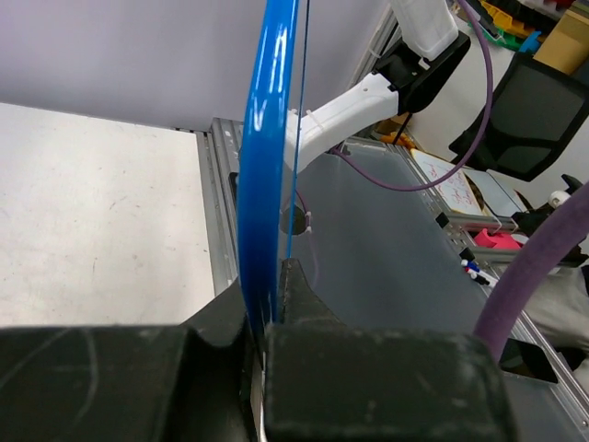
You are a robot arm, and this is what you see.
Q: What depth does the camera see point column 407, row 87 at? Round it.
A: Roughly 21 in.
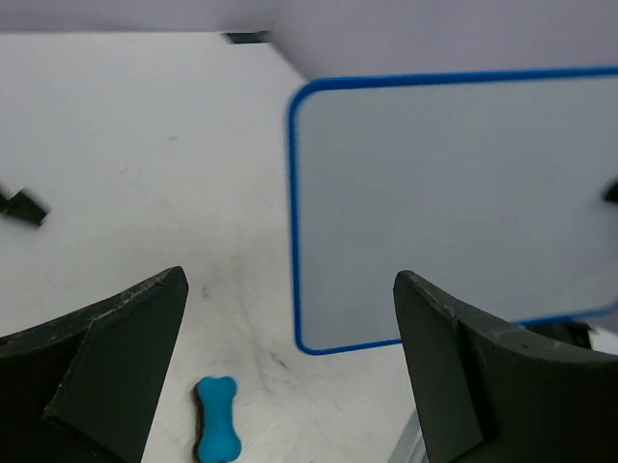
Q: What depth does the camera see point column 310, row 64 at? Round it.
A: Roughly 33 in.
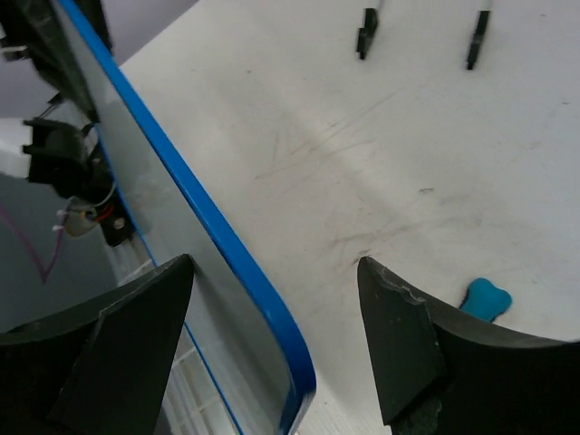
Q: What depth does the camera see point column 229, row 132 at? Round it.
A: Roughly 22 in.
